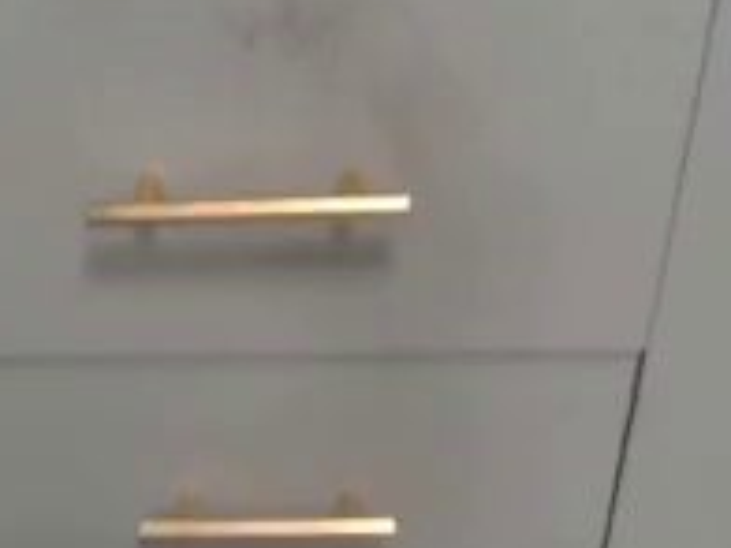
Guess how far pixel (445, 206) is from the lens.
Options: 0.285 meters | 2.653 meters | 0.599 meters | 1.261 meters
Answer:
0.599 meters
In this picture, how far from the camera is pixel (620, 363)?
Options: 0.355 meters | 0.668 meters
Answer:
0.668 meters
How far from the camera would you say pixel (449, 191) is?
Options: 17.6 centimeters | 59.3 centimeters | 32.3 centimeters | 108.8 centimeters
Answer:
59.3 centimeters
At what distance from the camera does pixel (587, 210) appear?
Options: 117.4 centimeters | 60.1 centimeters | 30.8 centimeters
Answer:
60.1 centimeters
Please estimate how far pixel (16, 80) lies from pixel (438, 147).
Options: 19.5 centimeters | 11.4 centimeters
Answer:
19.5 centimeters
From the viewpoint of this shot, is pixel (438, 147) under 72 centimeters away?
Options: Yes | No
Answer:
Yes
